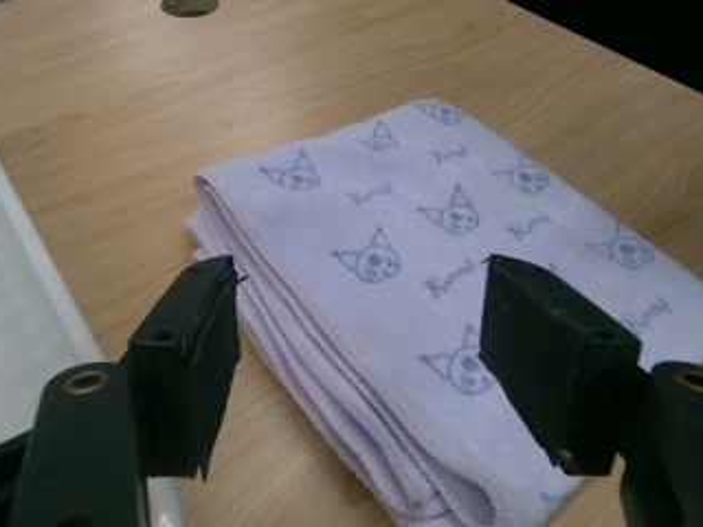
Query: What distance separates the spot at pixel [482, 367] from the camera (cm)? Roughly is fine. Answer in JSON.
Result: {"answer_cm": 18}
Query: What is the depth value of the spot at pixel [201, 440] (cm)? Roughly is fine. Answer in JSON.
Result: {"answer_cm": 7}
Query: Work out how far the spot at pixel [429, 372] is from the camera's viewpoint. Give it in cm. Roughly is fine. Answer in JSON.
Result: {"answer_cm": 18}
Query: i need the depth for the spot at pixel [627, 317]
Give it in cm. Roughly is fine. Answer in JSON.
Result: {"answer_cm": 21}
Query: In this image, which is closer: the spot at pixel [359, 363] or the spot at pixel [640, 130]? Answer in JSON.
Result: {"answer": "spot at pixel [359, 363]"}
